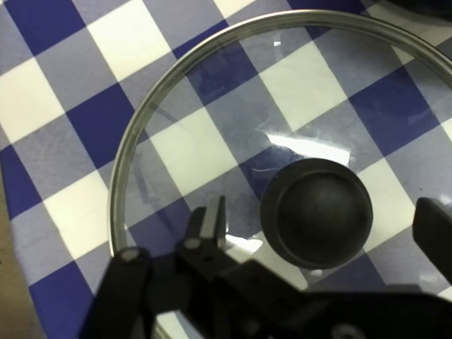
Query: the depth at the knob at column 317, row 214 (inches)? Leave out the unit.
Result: 6.4
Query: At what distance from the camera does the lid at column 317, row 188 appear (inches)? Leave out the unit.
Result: 6.5
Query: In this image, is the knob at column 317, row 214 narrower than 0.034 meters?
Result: No.
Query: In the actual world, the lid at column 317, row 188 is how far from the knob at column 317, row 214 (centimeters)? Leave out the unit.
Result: 1.2
